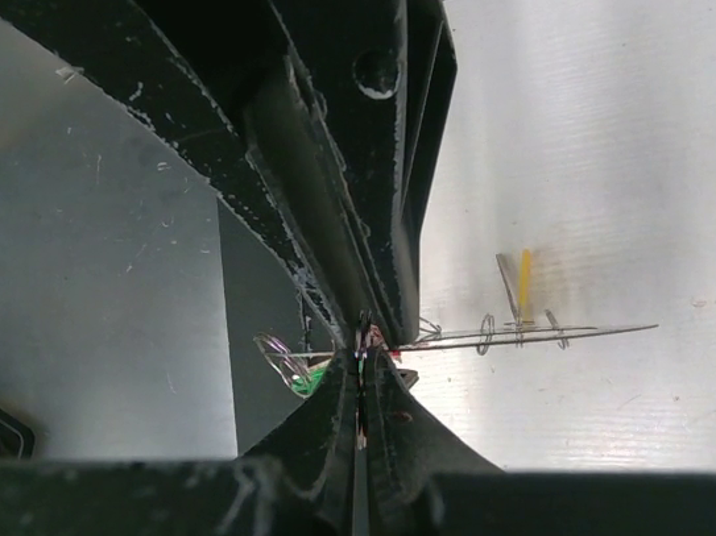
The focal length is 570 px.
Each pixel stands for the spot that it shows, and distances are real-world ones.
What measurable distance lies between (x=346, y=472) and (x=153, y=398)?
1.423 ft

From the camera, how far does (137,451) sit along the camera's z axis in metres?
0.471

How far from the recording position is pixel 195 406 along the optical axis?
1.474 feet

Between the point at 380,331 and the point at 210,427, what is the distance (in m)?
0.335

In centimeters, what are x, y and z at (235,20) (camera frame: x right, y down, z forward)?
(-2.0, -4.0, 9.4)

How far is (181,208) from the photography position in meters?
0.460

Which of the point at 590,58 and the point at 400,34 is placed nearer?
the point at 400,34

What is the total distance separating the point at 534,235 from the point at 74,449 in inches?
16.96

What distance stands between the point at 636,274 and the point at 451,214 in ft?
0.385

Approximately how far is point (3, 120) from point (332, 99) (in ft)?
1.859

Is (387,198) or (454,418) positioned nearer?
(387,198)

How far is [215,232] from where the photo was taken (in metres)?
0.446

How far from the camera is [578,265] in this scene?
0.341m

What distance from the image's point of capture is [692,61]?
0.322 m

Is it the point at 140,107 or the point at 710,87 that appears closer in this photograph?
the point at 140,107

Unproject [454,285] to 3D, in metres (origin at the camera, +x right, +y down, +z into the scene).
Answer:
(0.063, 0.011, 0.371)

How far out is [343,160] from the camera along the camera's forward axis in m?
0.112

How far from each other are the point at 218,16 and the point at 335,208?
0.147 ft

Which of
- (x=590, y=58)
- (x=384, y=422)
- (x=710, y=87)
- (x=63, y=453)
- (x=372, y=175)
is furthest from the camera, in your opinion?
(x=63, y=453)

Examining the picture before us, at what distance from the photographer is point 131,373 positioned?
476mm

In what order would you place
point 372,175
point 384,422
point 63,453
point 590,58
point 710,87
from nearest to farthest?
point 384,422 < point 372,175 < point 710,87 < point 590,58 < point 63,453

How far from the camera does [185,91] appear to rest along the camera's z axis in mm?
100

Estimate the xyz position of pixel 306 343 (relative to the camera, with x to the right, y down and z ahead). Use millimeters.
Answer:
(-37, 55, 414)
